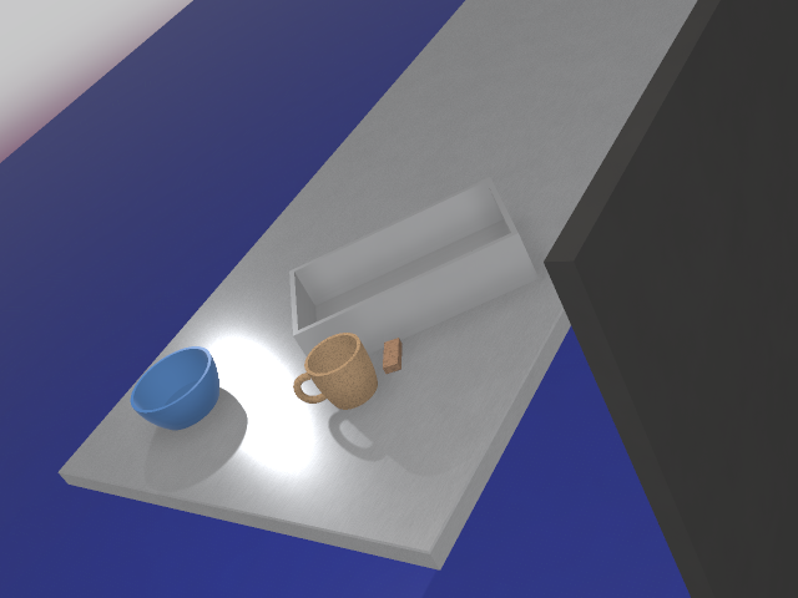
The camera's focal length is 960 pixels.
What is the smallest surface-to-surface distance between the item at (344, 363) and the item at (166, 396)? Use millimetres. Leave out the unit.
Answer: 162
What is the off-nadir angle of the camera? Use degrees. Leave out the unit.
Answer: 59
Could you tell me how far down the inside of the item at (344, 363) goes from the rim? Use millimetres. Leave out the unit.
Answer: 64
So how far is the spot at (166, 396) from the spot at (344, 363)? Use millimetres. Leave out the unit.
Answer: 313
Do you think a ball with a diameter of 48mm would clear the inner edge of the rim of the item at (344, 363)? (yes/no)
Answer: yes
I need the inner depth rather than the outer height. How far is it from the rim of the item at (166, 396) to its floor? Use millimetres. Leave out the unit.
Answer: 48
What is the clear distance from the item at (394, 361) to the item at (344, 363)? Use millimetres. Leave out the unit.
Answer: 10
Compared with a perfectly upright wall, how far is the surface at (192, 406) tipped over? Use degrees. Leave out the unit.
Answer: 16
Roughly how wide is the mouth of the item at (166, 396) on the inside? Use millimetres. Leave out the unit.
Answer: 121
